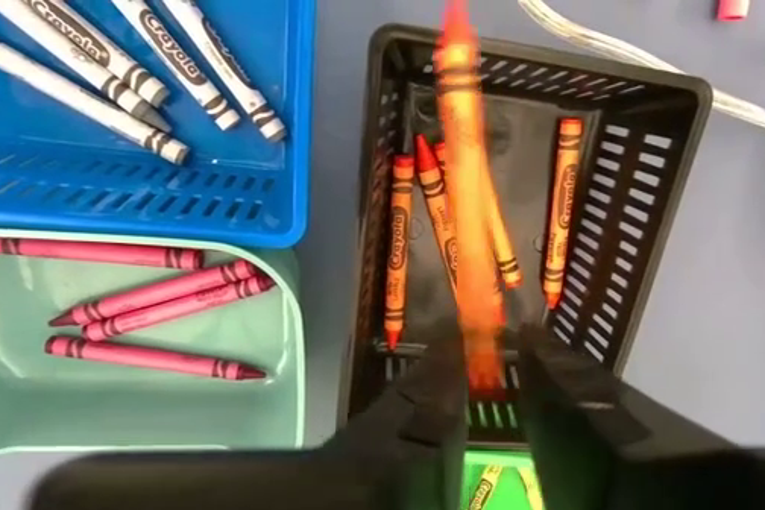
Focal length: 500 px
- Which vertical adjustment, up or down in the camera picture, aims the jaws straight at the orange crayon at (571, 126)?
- up
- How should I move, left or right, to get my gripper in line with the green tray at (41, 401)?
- left
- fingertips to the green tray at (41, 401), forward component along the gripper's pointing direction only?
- 85 mm
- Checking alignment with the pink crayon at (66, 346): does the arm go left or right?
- left
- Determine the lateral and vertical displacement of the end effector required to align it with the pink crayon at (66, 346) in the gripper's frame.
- left 175 mm, down 49 mm
